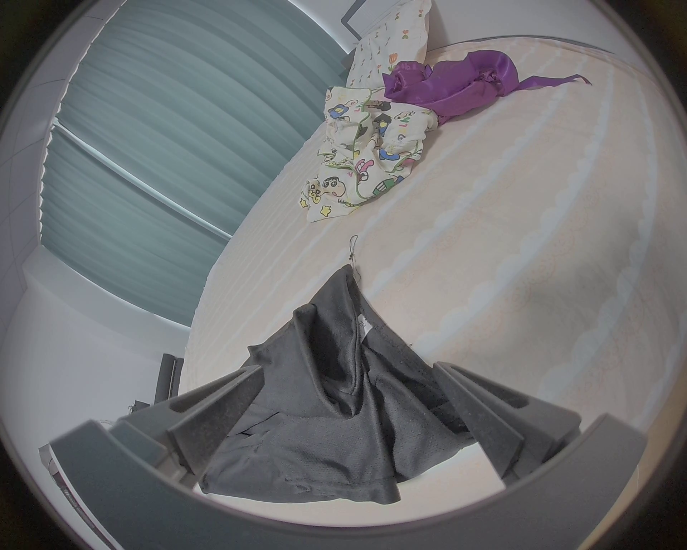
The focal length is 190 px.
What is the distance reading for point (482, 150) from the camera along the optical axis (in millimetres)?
159

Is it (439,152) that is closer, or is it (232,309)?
(439,152)

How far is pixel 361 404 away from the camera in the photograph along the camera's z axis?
12.5 centimetres

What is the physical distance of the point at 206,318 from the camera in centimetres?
72.1

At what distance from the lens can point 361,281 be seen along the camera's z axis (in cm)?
20.0

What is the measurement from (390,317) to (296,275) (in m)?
0.188

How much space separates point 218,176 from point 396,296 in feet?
5.454

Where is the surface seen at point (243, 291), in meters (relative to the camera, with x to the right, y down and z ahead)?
(-0.274, 0.044, 0.472)

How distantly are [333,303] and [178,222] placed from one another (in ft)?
6.138

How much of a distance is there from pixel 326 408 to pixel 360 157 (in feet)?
0.995

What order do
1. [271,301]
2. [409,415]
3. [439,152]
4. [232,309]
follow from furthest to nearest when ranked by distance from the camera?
1. [232,309]
2. [271,301]
3. [439,152]
4. [409,415]

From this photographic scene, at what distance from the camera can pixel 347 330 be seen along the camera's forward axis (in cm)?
16.3

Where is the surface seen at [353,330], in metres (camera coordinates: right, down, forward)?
(0.009, 0.048, 0.159)

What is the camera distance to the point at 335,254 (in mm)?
256

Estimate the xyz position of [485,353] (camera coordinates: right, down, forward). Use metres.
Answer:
(0.094, 0.052, 0.098)

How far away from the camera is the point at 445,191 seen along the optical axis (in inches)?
6.90

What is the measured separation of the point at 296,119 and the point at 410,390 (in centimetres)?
165.5

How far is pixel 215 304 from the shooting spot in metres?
0.677

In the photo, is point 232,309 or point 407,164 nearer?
point 407,164

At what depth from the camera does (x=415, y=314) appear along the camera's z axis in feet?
0.477

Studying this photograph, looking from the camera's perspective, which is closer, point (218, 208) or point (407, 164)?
point (407, 164)

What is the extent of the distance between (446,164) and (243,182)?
1569 mm

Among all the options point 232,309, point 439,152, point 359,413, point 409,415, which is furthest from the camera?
point 232,309
